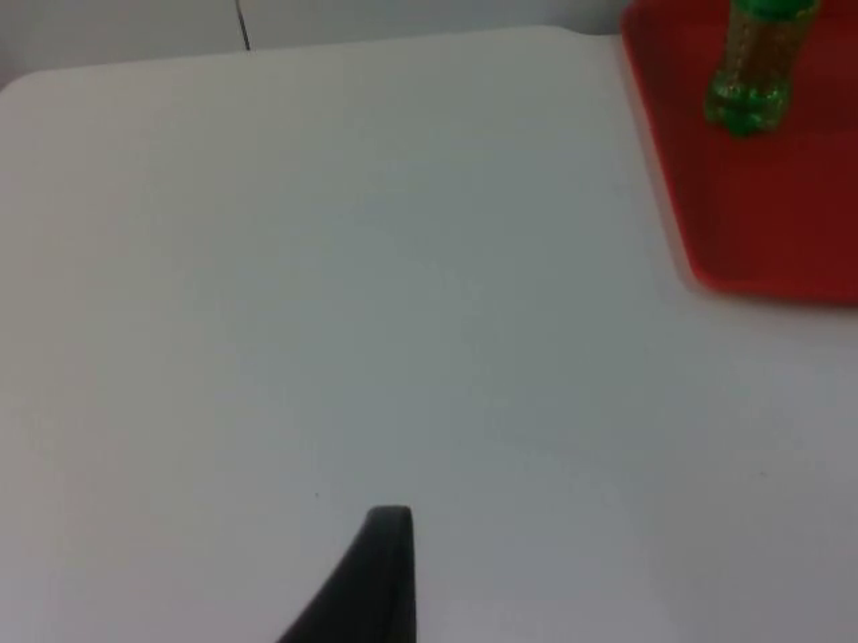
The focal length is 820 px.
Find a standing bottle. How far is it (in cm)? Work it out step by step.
Position in the image: (754, 68)
Opposite edges: (723, 53), (793, 72)
Size in the image = √((793 − 723)² + (72 − 53)²) = 73 px
Real size ≈ 5.1 cm
Distance = focal length × real size / size in the image = 820 × 5.1 / 73 = 57.3 cm
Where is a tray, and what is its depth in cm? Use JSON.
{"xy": [764, 228], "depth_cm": 56.2}
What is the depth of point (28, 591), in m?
0.413
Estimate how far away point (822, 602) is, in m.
0.396
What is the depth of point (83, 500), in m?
0.445
